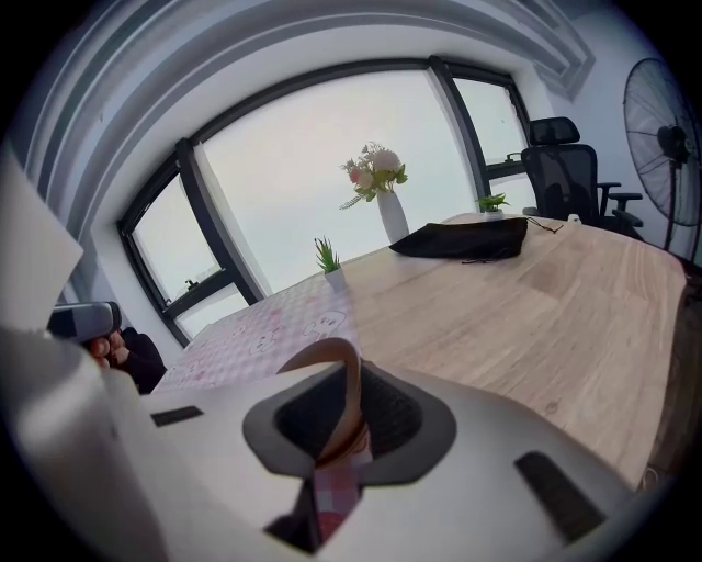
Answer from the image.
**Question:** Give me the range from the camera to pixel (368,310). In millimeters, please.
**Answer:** 304

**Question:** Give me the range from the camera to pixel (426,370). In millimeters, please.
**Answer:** 159

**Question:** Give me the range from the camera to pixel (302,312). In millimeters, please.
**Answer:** 397

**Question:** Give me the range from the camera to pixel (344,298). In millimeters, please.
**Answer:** 378

